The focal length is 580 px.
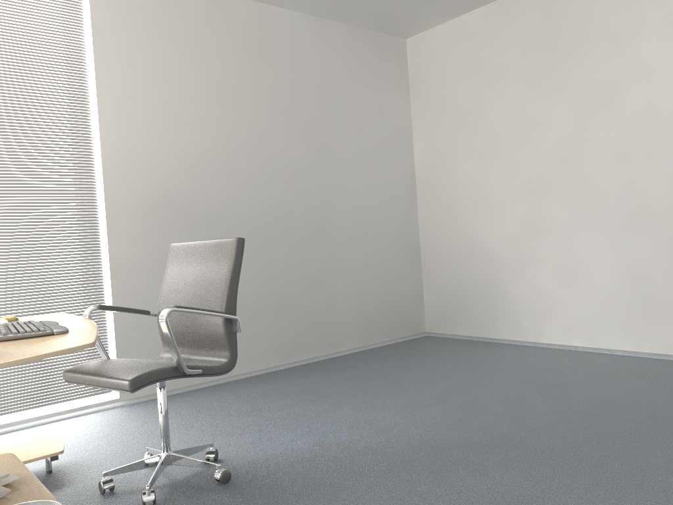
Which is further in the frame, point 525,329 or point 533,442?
point 525,329

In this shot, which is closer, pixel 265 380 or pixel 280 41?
pixel 265 380

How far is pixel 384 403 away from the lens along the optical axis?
3.53m

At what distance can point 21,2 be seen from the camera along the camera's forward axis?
3679 mm

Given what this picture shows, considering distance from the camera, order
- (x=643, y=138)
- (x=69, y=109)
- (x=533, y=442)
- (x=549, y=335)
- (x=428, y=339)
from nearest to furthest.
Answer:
1. (x=533, y=442)
2. (x=69, y=109)
3. (x=643, y=138)
4. (x=549, y=335)
5. (x=428, y=339)

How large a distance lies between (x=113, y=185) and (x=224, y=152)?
91 cm

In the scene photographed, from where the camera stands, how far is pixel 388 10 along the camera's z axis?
5098 millimetres

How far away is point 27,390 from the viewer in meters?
3.63

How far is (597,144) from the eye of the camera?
446cm

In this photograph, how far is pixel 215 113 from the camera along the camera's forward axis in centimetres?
445

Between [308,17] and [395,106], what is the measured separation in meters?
1.22

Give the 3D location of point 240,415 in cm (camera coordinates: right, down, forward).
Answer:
(-57, 98, 348)

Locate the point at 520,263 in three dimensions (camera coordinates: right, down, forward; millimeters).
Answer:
(1591, 94, 5031)

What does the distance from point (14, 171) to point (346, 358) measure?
286 centimetres

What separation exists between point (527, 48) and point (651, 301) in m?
2.26

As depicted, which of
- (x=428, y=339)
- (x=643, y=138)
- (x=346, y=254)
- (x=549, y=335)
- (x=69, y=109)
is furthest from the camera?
(x=428, y=339)

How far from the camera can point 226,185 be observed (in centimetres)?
450

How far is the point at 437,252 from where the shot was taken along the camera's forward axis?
5.73 meters

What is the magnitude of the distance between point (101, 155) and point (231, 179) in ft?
3.23

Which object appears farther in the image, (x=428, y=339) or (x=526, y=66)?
(x=428, y=339)

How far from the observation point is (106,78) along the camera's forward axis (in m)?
3.94

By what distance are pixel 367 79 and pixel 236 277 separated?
11.3 ft

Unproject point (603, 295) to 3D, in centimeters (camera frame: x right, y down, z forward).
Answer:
(206, 33, 450)
